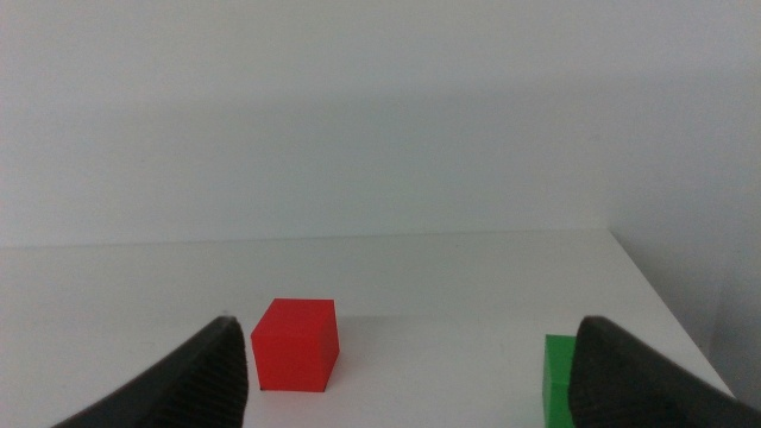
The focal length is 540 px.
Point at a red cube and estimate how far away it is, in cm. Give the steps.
Position in the image: (294, 334)
Edges: (293, 391), (296, 300)
Size in the image = √((296 − 293)² + (391 − 300)²) = 91 px
Real size ≈ 6.7 cm
Distance = focal length × real size ÷ size in the image = 540 × 6.7 ÷ 91 = 39.8 cm
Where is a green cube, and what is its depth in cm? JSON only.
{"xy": [559, 344], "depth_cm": 34.9}
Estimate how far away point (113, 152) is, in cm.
63.6
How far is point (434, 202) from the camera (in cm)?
63.4
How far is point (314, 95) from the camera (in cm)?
59.2
